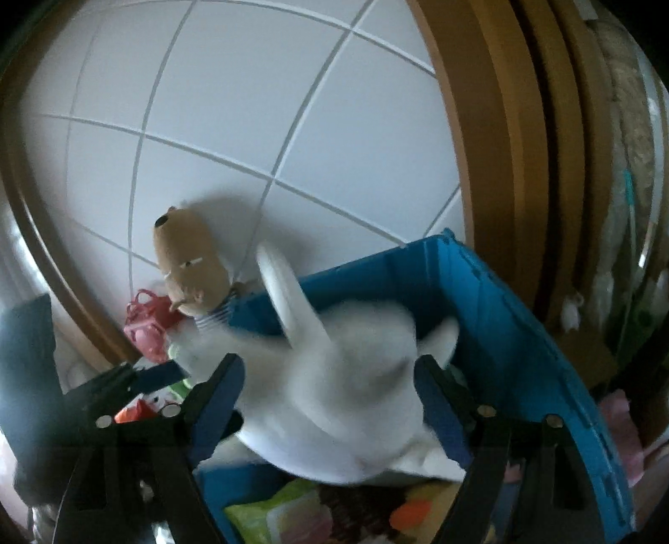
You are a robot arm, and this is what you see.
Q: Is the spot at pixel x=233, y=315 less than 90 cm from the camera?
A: Yes.
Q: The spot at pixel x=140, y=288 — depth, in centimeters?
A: Roughly 78.9 cm.
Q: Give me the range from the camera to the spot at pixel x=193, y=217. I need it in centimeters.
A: Somewhere near 60.4 cm.
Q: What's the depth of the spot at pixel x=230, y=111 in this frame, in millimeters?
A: Estimated at 495 mm.
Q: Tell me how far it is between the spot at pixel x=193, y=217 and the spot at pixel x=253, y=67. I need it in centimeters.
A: About 40.9 cm.
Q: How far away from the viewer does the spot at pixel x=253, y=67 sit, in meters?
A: I'd say 0.436 m.
